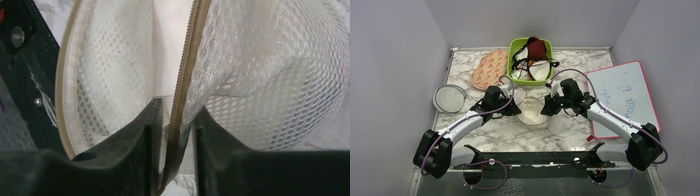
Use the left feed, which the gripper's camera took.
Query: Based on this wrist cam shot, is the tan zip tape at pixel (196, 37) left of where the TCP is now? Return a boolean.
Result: False
